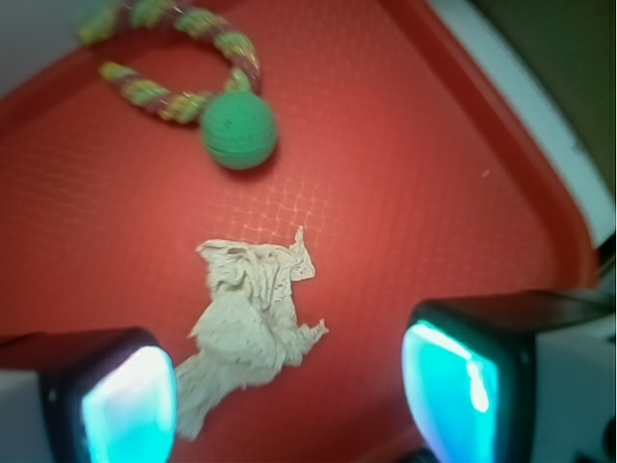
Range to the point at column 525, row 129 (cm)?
About 17.4 cm
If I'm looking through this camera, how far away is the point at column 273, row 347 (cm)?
About 15.2 cm
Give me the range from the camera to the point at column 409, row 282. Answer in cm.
About 17.9 cm
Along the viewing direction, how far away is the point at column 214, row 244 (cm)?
About 17.2 cm
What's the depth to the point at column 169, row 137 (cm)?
About 19.5 cm
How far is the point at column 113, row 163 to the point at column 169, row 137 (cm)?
About 3.9 cm
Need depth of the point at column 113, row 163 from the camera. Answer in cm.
About 19.4 cm
